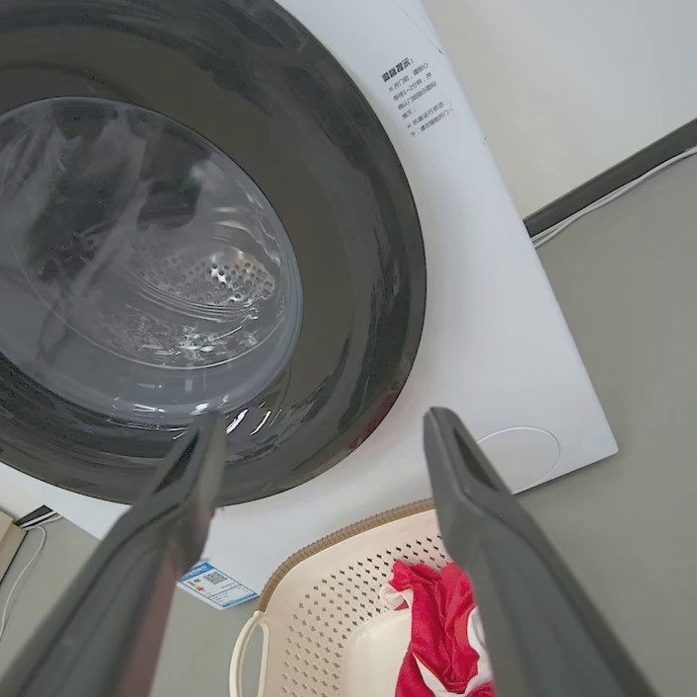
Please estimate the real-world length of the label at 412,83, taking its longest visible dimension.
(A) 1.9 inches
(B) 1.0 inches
A
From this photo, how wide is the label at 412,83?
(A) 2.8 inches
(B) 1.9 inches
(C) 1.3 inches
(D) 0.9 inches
C
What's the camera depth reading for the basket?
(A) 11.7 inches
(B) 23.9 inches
B
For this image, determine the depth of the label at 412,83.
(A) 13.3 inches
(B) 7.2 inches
A
